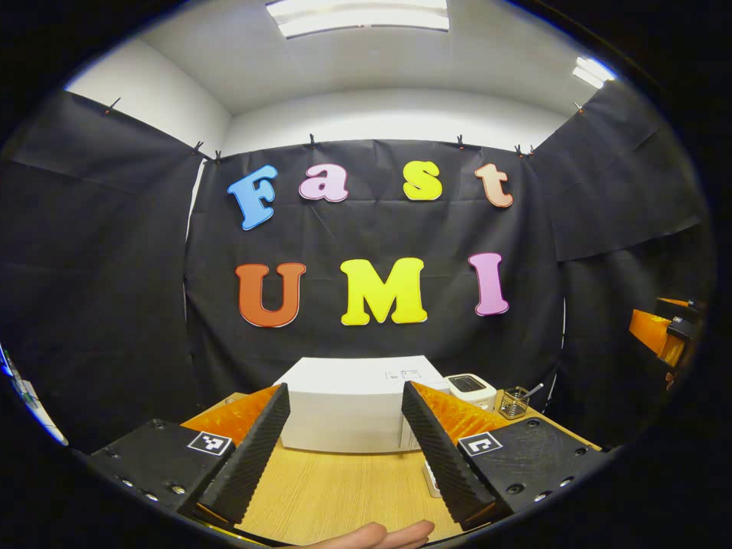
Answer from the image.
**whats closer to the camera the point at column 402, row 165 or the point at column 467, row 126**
The point at column 402, row 165

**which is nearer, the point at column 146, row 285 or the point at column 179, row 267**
The point at column 146, row 285

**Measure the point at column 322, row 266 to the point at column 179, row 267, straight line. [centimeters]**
61.5cm

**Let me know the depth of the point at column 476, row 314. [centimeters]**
88.5cm

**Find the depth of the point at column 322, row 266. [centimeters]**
93.7cm

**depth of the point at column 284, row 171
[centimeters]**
99.6cm

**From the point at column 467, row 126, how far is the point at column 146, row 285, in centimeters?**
192.8cm

